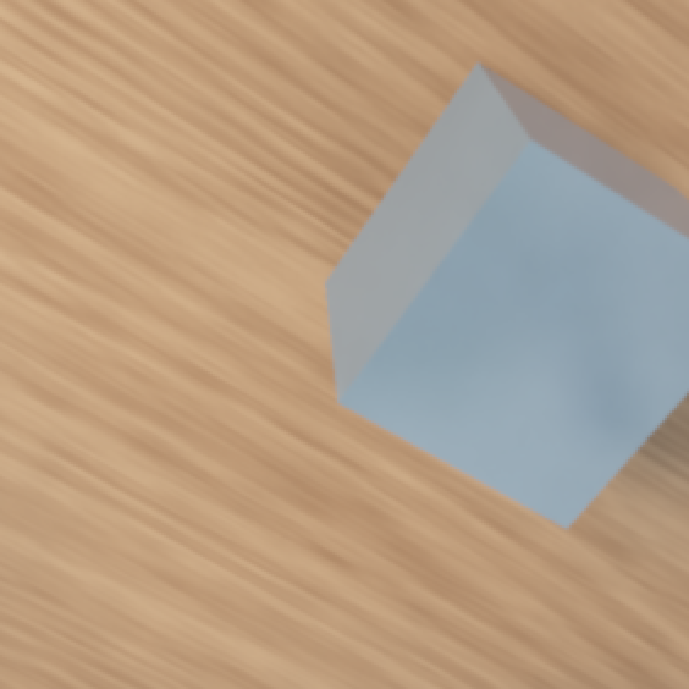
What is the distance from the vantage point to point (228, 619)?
19.3cm

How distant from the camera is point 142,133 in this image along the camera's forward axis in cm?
15.8

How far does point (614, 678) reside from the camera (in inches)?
7.96

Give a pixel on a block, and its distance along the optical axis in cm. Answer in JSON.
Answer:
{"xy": [531, 301], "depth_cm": 13.3}

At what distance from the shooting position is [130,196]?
16.2 cm

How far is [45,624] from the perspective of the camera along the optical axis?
0.192 metres

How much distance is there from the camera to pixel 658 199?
0.145 metres
